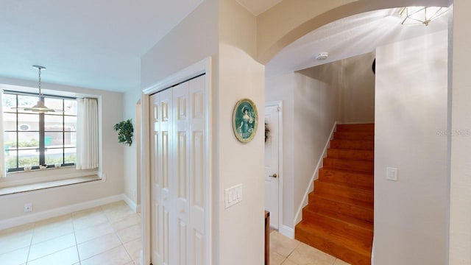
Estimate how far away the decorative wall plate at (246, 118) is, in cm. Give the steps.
Edge pixels: (245, 98), (245, 143)
Actual size: about 32.6 cm
Apparent size = 143 - 98 = 45 px
Focal length: about 180 px
Depth = focal length * actual size / apparent size = 180 * 32.6 / 45 = 130.4 cm
